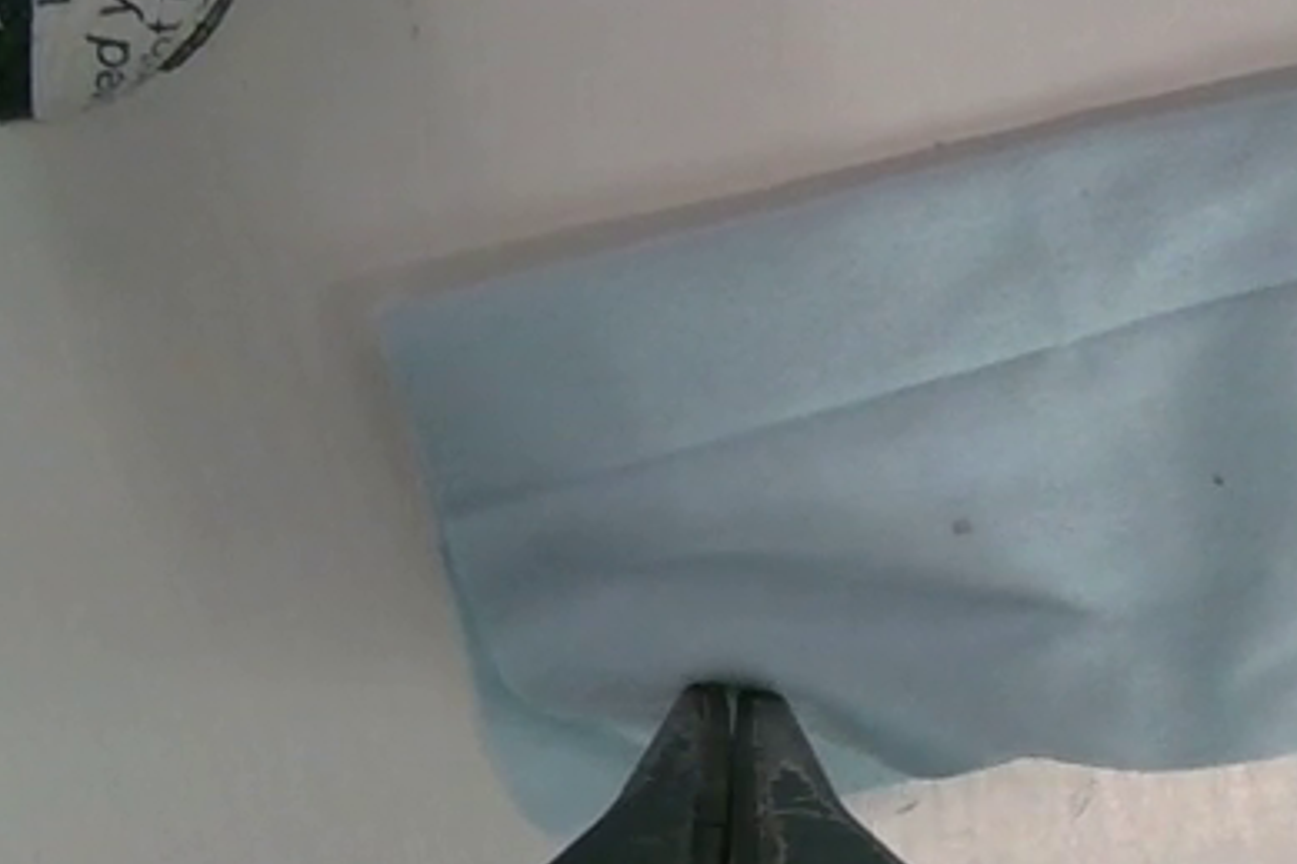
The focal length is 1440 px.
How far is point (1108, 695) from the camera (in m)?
0.160
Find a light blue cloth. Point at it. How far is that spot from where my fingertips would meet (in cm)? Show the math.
Where the fingertips would meet: pixel (731, 726), depth ≈ 14.9 cm
Light blue cloth: pixel (1108, 438), depth ≈ 15.3 cm
Ahead = object depth - fingertip depth = 15.3 - 14.9 = 0.4 cm
Right of the fingertips ≈ 4.0 cm
Down from the fingertips ≈ -3.0 cm
Straight-line distance = √(ahead² + right² + down²) = √(0.4² + 4.0² + (-3.0)²) = 5.0 cm
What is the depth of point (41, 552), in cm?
14.6
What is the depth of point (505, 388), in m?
0.145
